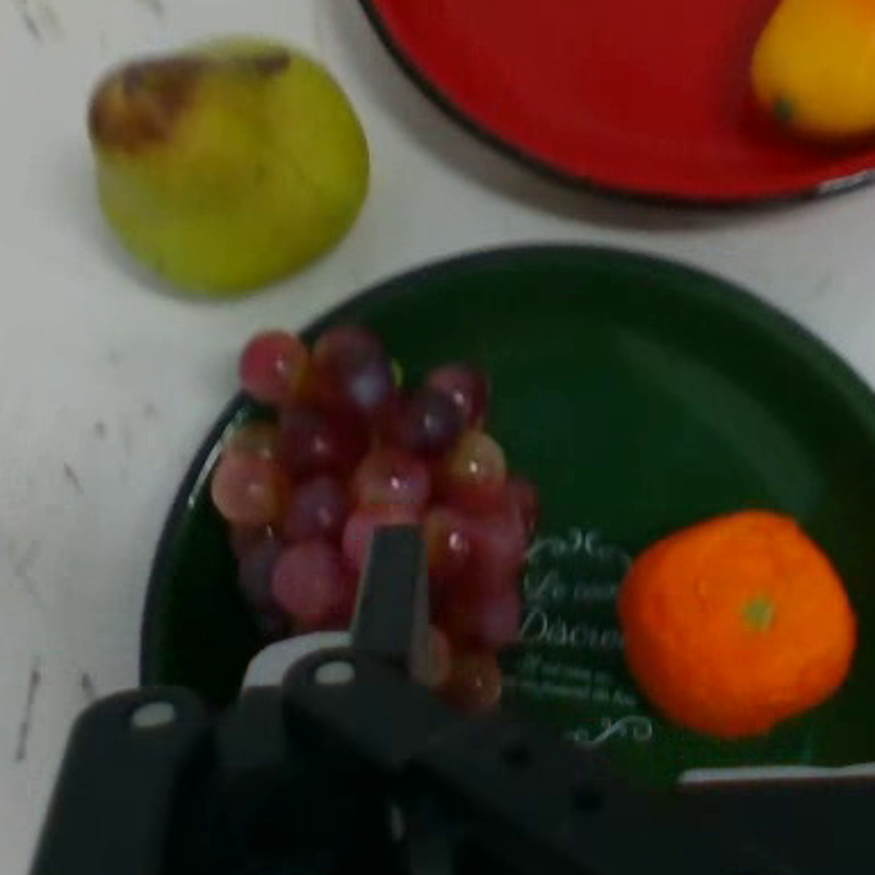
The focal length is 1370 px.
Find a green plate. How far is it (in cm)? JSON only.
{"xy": [682, 370], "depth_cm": 40.9}
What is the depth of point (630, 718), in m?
0.39
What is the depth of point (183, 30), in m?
0.46
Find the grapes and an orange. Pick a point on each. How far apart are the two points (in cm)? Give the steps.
Grapes: pixel (365, 495), depth ≈ 35.6 cm
Orange: pixel (739, 623), depth ≈ 34.8 cm
Offset in the image plane ≈ 10.0 cm
Depth offset = 35.6 − 34.8 = 0.8 cm
Distance = √(offset in the image plane² + depth offset²) = √(10.0² + 0.8²) = 10.0 cm
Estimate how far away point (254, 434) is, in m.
0.38
